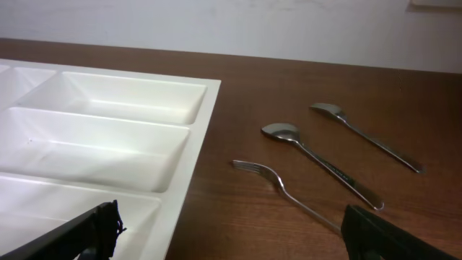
Operator: Using the usual image convention with the origin at the top-left corner, which has a smaller row index: the spoon @ (281, 131) or the small fork @ (265, 172)?
Robot: the spoon
Operator: If you scatter-plot the objects' pixel coordinates on matplotlib's default y-up axes without inverting them, which of the small fork @ (265, 172) or the spoon @ (281, 131) is plotted higher?
Robot: the small fork
